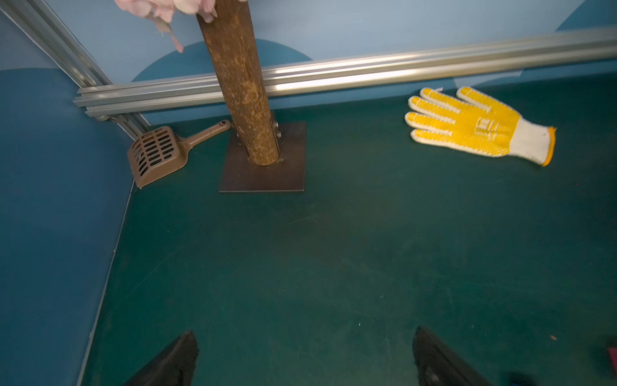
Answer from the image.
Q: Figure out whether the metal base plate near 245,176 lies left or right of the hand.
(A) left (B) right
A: A
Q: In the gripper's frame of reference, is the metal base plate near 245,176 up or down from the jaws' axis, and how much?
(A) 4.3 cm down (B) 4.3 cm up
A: A
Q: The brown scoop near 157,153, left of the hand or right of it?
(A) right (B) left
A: B
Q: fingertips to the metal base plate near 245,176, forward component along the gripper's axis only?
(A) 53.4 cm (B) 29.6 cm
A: B
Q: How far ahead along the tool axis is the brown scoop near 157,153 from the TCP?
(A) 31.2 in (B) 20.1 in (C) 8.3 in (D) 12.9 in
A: D
